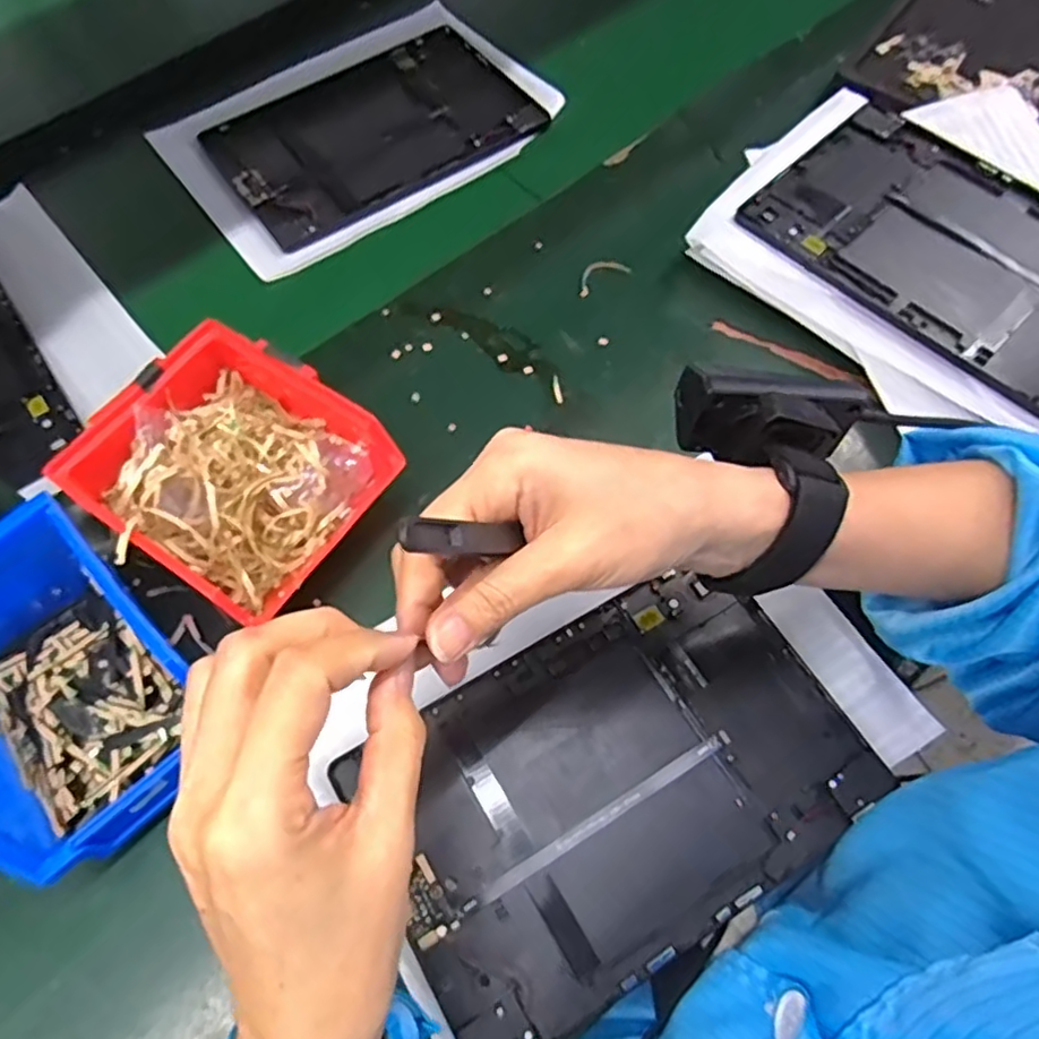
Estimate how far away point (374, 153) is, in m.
0.55
